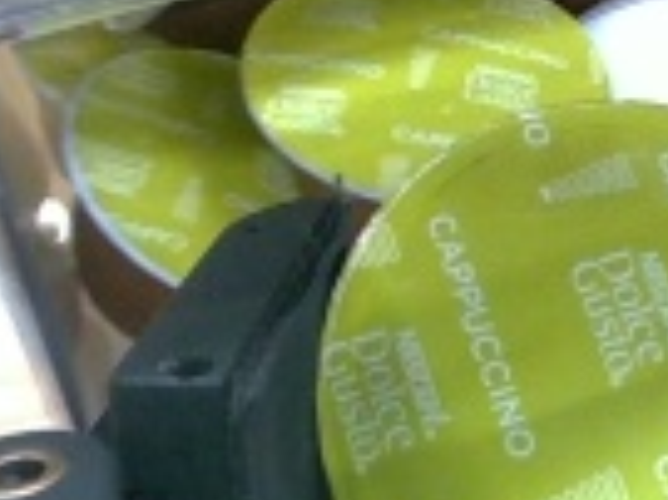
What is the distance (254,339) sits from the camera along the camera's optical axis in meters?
0.08

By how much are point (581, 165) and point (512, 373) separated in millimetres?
18

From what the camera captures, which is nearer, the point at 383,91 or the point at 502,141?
the point at 502,141

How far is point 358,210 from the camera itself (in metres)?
0.14

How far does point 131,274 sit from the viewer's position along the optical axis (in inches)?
6.58

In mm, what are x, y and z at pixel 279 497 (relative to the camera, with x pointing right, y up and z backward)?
(-3, -17, -77)

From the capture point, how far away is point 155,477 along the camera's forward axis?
7.3 centimetres

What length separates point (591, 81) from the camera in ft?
0.51

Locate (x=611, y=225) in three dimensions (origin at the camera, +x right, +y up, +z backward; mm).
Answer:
(22, 2, -83)

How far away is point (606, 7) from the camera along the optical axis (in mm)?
175

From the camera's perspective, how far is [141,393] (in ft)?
0.23

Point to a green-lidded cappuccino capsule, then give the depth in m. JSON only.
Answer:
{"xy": [625, 448], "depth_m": 0.077}

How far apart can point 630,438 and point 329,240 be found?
3.2 centimetres

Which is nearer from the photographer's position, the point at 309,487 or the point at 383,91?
the point at 309,487

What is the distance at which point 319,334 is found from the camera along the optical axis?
0.09m

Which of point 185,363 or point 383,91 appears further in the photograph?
point 383,91

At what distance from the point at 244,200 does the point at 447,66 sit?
37 millimetres

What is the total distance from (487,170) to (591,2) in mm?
116
